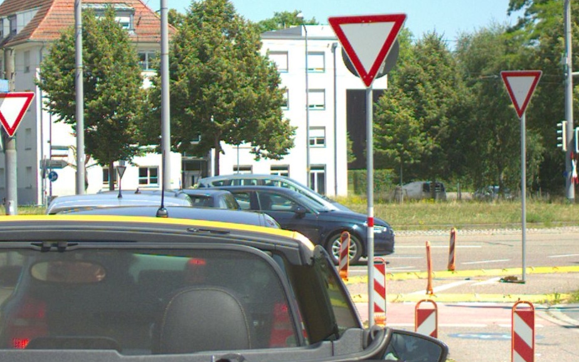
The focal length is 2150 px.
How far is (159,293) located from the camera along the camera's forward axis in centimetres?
463

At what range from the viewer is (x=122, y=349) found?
15.0 ft

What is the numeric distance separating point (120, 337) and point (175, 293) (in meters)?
0.15

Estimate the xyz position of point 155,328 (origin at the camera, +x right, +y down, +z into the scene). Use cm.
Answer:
(-29, 31, 461)

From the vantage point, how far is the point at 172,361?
4603 mm

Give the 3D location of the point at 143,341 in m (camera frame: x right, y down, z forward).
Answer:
(-0.31, 0.34, 4.59)

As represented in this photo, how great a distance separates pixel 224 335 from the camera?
4.60 metres

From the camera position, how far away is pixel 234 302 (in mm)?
4633

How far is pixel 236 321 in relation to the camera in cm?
465

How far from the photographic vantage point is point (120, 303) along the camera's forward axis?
4642 millimetres

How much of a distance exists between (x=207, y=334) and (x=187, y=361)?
0.07m

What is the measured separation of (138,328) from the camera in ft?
15.1

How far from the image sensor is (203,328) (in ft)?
15.2

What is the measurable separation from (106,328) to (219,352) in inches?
9.9

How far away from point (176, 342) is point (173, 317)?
0.18 feet

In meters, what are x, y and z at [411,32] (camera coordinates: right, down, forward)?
(1.21, -1.47, 21.52)
